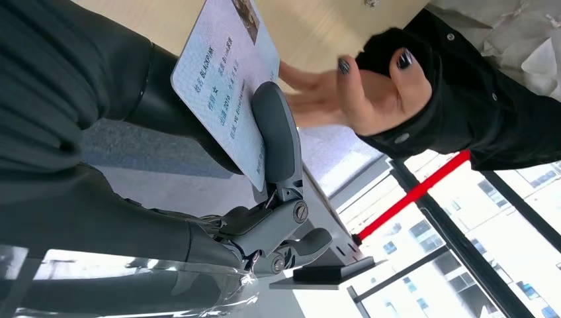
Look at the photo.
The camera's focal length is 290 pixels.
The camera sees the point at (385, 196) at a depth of 139.6 in.
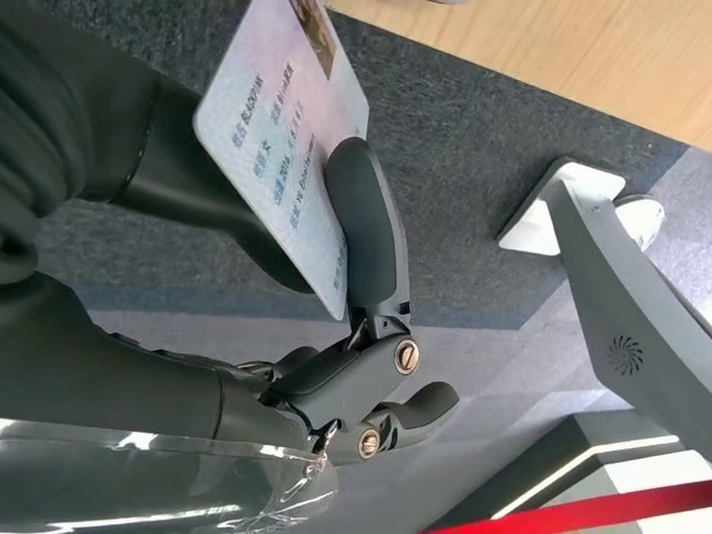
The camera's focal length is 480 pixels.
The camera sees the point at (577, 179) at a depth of 52.3 in.
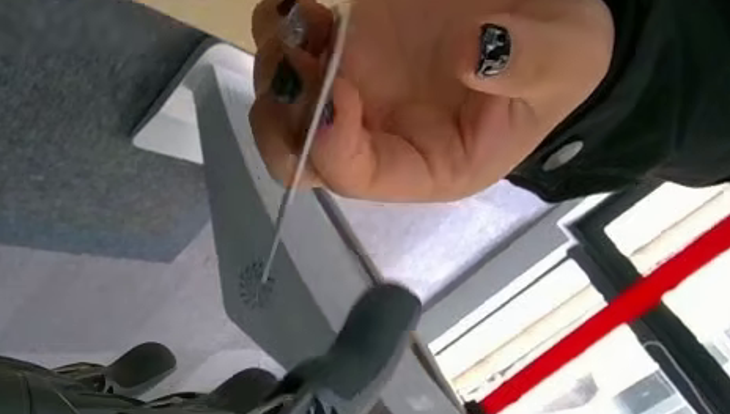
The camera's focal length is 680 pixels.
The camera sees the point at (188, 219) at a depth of 75.1 in.
